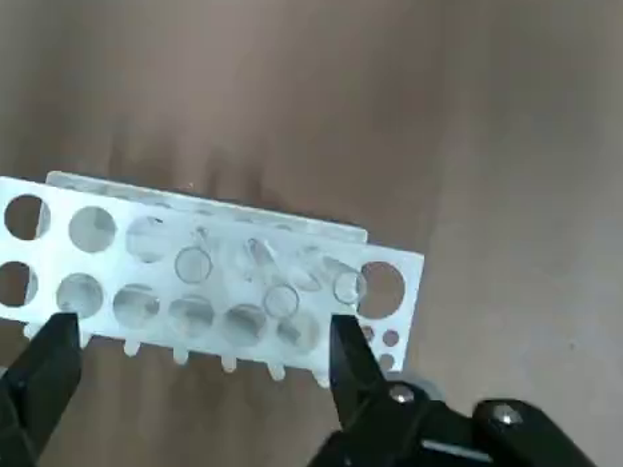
Prompt: What's the remaining forward stroke to the rack near (x=18, y=250)?
Response: 9.6 cm.

Prompt: The rack near (x=18, y=250), left or right of the fingertips, and how much?
Response: 10.0 cm left to line up with the rack near (x=18, y=250).

